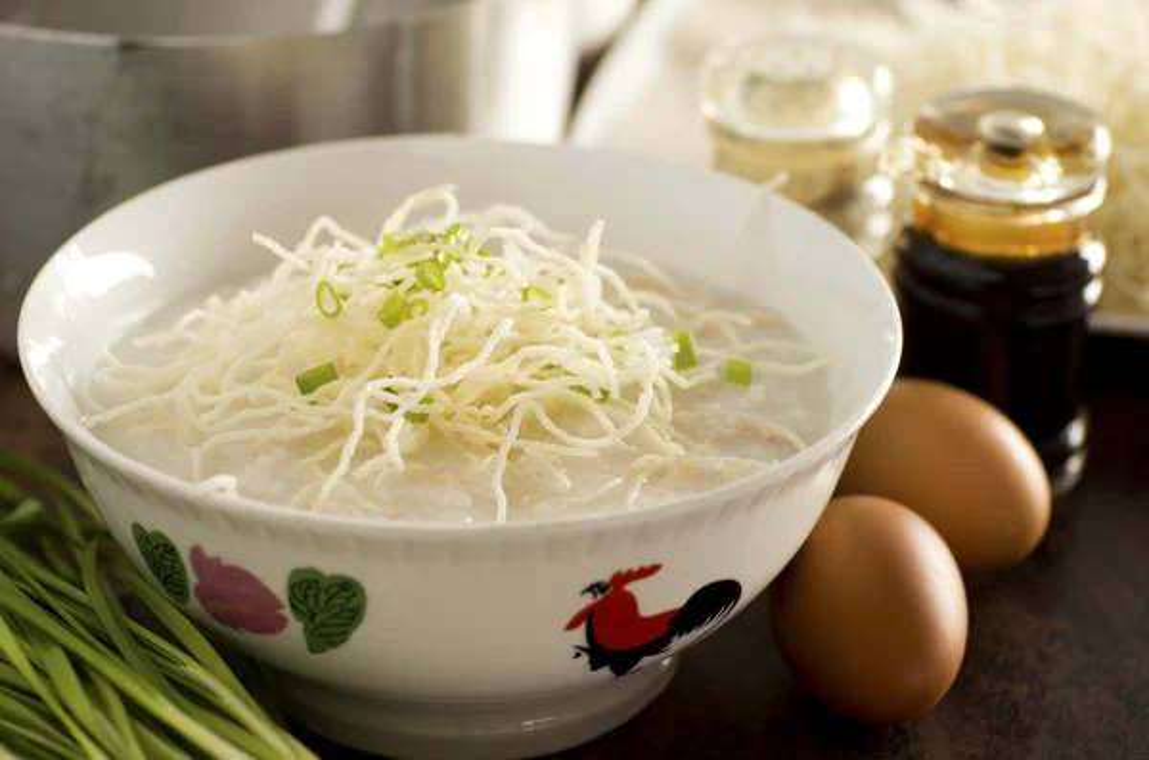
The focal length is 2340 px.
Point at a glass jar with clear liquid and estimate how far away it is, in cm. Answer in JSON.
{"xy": [805, 125], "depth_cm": 65.8}
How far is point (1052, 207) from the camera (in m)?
0.61
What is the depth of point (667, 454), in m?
0.51
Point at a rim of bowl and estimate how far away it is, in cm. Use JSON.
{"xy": [431, 525], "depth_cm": 46.7}
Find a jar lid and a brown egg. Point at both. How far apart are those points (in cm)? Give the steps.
Jar lid: pixel (1008, 171), depth ≈ 61.6 cm
Brown egg: pixel (872, 611), depth ≈ 53.0 cm
Gap across the image ≈ 11.7 cm
Depth gap = 61.6 - 53.0 = 8.6 cm
Distance = sqrt(gap across the image^2 + depth gap^2) = sqrt(11.7^2 + 8.6^2) = 14.5 cm
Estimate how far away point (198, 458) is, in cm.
51.0
